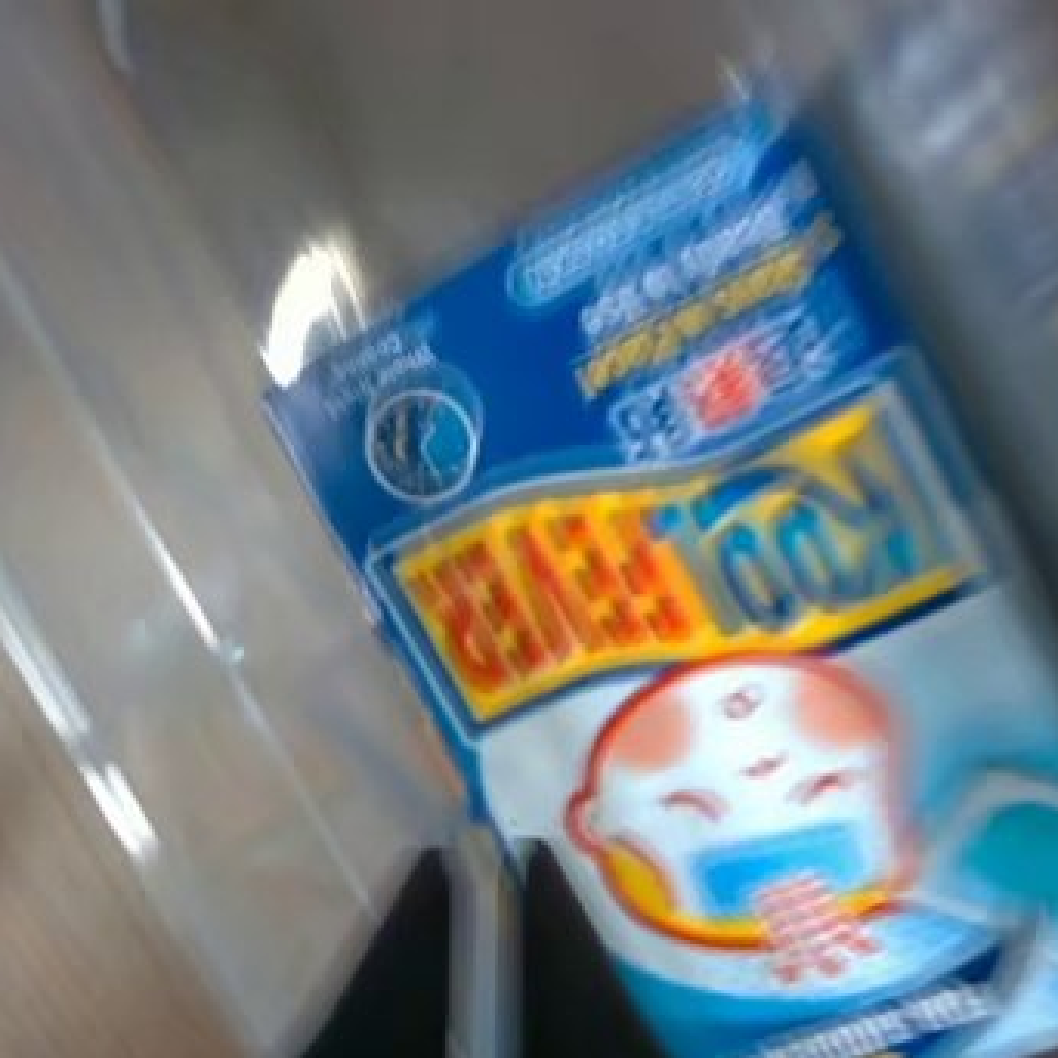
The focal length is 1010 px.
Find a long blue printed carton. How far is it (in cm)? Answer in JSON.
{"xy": [626, 450], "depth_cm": 17.4}
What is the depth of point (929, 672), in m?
0.17
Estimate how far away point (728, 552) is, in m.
0.17
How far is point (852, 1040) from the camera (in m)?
0.19
